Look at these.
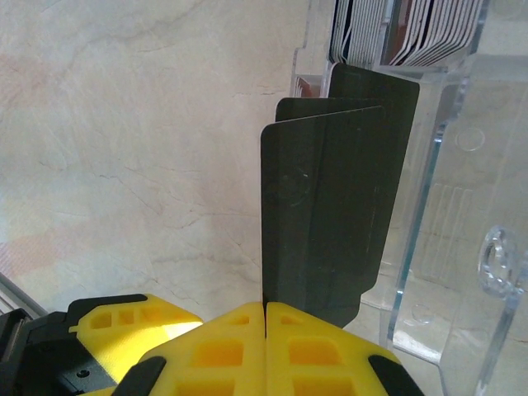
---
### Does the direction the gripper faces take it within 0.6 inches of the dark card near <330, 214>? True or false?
false

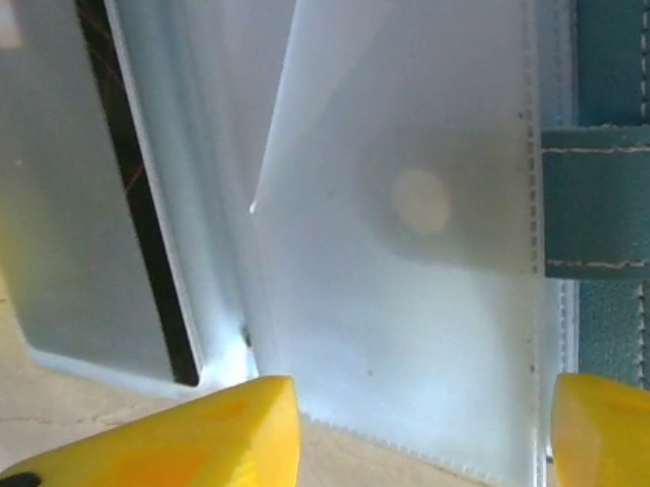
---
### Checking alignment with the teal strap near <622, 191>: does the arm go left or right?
right

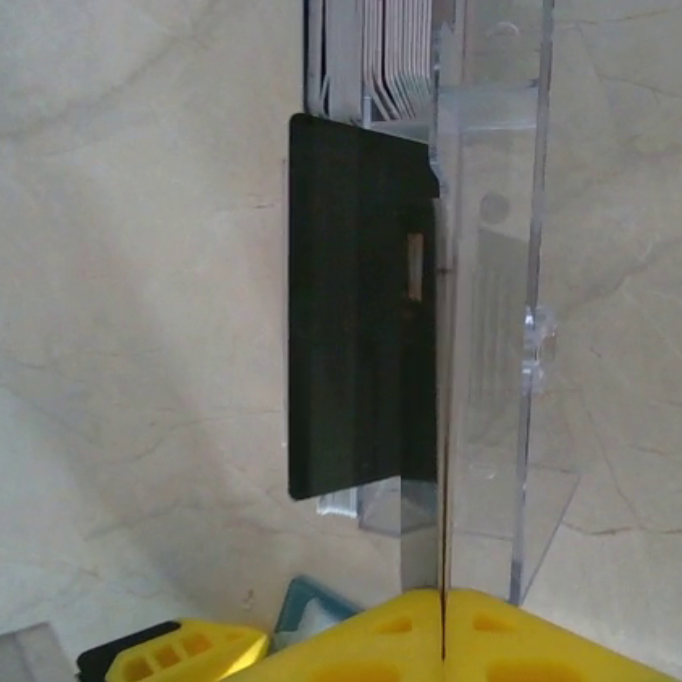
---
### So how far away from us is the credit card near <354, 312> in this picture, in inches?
~5.9 inches

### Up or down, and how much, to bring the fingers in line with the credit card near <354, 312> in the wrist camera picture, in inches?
up by 0.9 inches

